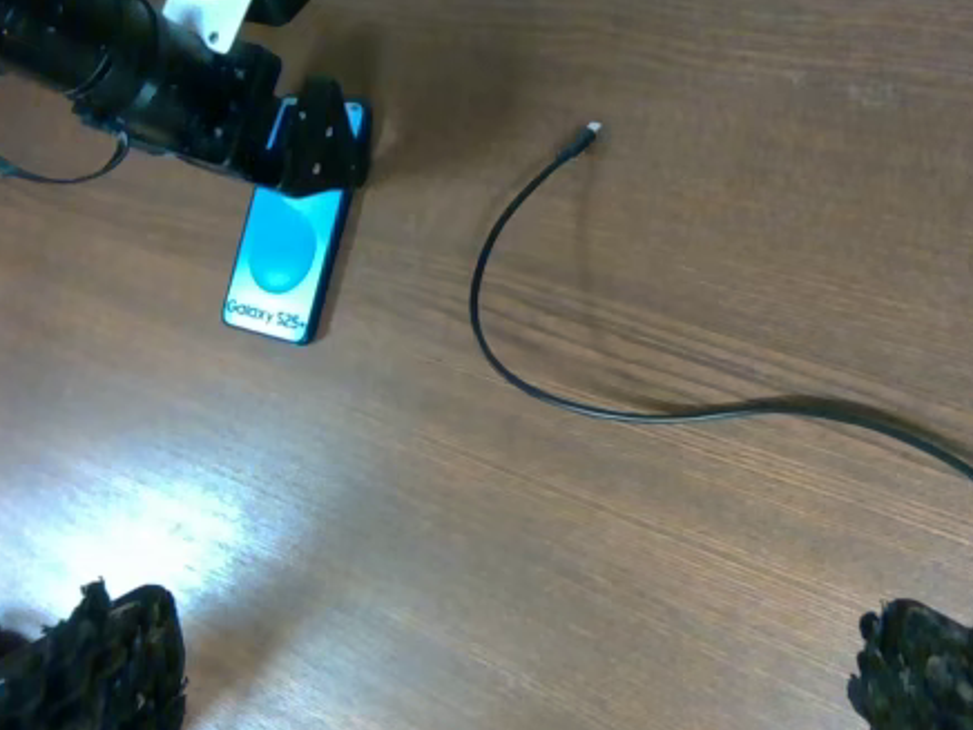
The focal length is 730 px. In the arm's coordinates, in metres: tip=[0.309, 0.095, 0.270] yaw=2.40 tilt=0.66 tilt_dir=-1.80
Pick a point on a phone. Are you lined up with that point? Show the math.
Phone: at (295, 228)
Where the gripper would land if lowered straight down: (738, 510)
Error right in the image ≈ -0.268 m
Error up in the image ≈ 0.170 m
Image right, in the arm's axes = (cos(yaw), sin(yaw)) = (cos(2.40), sin(2.40)) = (-0.737, 0.675)
Image up, in the arm's axes = (-sin(yaw), cos(yaw)) = (-0.675, -0.737)
Move = error right × image right + error up × image up = -0.268 × (-0.737, 0.675) + 0.170 × (-0.675, -0.737) = (0.083, -0.306) m
New position = tip + move = (0.309, 0.095) + (0.083, -0.306) = (0.392, -0.211) m
Distance to move = √(0.083² + (-0.306)²) = 0.317 m
Lined up (within 0.02 m)? 0.317 ≥ 0.02, so no
